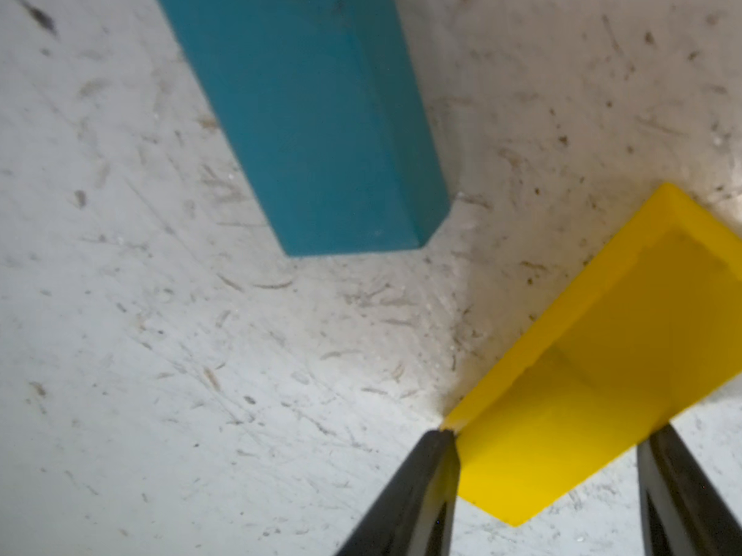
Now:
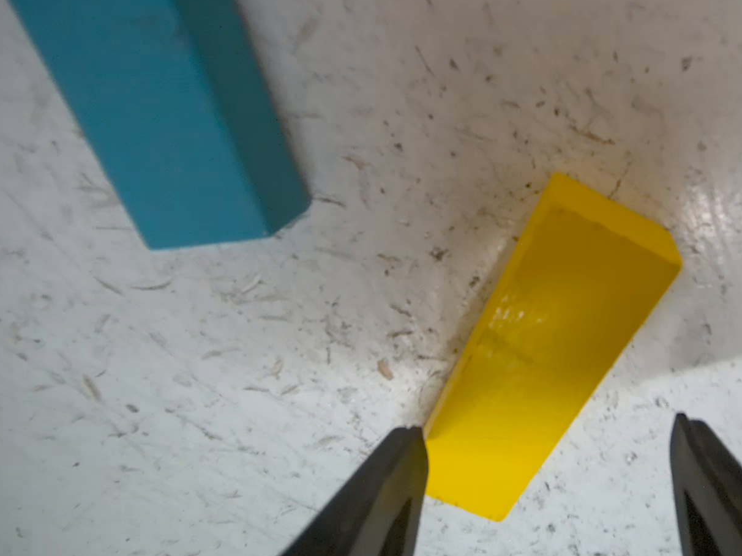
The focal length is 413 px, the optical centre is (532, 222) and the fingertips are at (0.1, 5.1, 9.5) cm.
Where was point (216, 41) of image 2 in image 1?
[365, 12]
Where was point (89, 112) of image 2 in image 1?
[230, 106]
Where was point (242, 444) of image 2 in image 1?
[355, 441]
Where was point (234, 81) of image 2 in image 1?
[383, 63]
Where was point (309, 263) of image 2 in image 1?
[443, 268]
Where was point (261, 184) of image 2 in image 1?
[409, 188]
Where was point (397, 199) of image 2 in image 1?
[553, 201]
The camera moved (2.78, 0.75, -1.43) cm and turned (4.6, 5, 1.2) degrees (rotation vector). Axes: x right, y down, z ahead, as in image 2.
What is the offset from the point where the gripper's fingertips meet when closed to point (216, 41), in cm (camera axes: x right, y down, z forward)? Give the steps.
Same point in image 1: (365, 12)
Lens distortion: small
Corrected for the turn = (365, 12) rotated by (-4.6, -5, -1.2) degrees = (324, 49)
Disparity in x = 324 - 216 = 108 px
Pixels from centre = 324 - 532 = -208 px
Depth = (focal length × move right - pixels from centre × move ahead) / disparity = (413 × 2.78 - (-208) × (-1.43)) / 108 = (1148.14 - 297.44) / 108 = 850.7 / 108 = 7.9 cm
Right of the camera ≈ -6.1 cm
Down from the camera ≈ -3.2 cm
Offset = (right, down, depth) - fingertips = (-6.1, -3.2, 7.9) - (0.1, 5.1, 9.5) = (-6.2, -8.3, -1.6) cm
Between the fingers? no
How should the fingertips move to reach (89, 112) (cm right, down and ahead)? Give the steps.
Same point in image 1: (230, 106)
Lens distortion: small
Corrected for the turn = (230, 106) rotated by (-4.6, -5, -1.2) degrees = (175, 141)
Disparity in x = 175 - 89 = 86 px
Pixels from centre = 175 - 532 = -357 px
Depth = (focal length × move right - pixels from centre × move ahead) / disparity = (413 × 2.78 - (-357) × (-1.43)) / 86 = (1148.14 - 510.51) / 86 = 637.63 / 86 = 7.4 cm
Right of the camera ≈ -8.0 cm
Down from the camera ≈ -1.8 cm
Offset = (right, down, depth) - fingertips = (-8.0, -1.8, 7.4) - (0.1, 5.1, 9.5) = (-8.1, -6.9, -2.1) cm
Between the fingers? no
